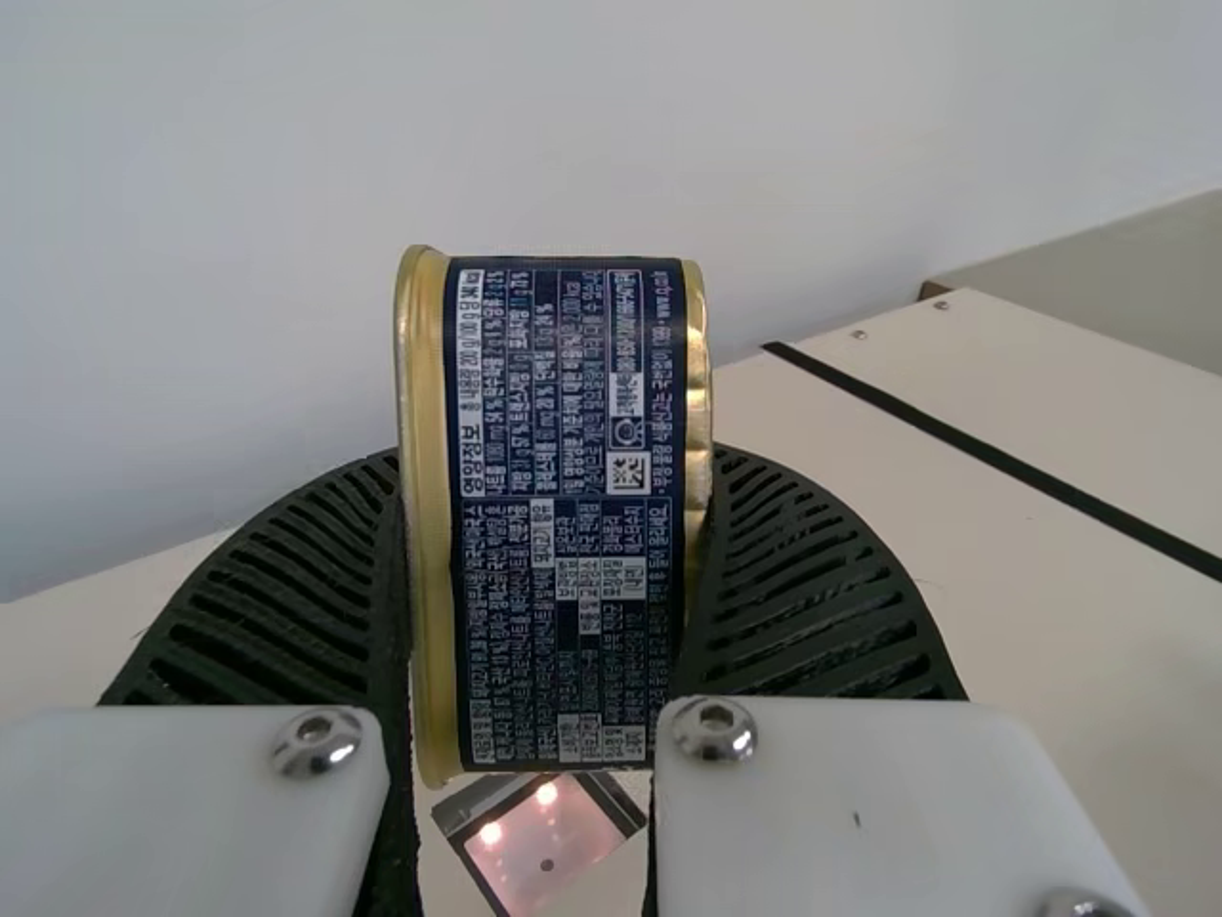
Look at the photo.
What does the can measure lengthwise?
I'd guess 7.9 centimetres.
Guess how far the can is from the lens.
About 10.9 centimetres from the camera.
How wide does the can measure?
4.5 centimetres
